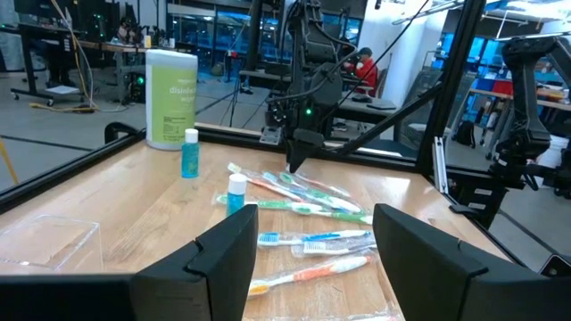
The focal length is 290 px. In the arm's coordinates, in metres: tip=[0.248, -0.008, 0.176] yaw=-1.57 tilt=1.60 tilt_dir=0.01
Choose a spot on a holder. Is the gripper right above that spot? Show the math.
Holder: pixel (49, 241)
Spot straight below the gripper: below the image
Gap right in the image: about -0.269 m
Gap up in the image: about 0.189 m
Image right, in the arm's axes = (cos(yaw), sin(yaw)) = (cos(-1.57), sin(-1.57)) = (0.001, -1.000)
Image up, in the arm's axes = (-sin(yaw), cos(yaw)) = (1.000, 0.001)
Move = gap right * image right + gap up * image up = -0.269 * (0.001, -1.000) + 0.189 * (1.000, 0.001) = (0.189, 0.269) m
Target = tip + move = (0.248, -0.008) + (0.189, 0.269) = (0.437, 0.261) m
Length of the move = sqrt(0.189^2 + 0.269^2) = 0.329 m
Lined up (within 0.02 m)? 0.329 >= 0.02, so no
